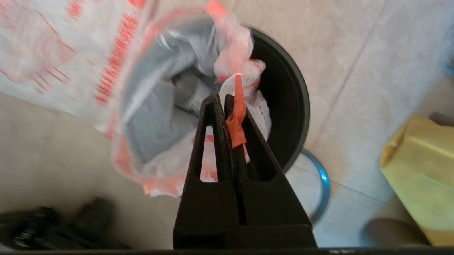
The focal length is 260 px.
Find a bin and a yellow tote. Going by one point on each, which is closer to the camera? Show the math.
Bin: pixel (286, 100), depth ~ 38.2 cm
Yellow tote: pixel (421, 179), depth ~ 51.7 cm
Compare the depths: 38.2 < 51.7
Answer: bin
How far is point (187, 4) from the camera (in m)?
0.59
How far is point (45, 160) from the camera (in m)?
0.67
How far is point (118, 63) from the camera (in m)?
0.59
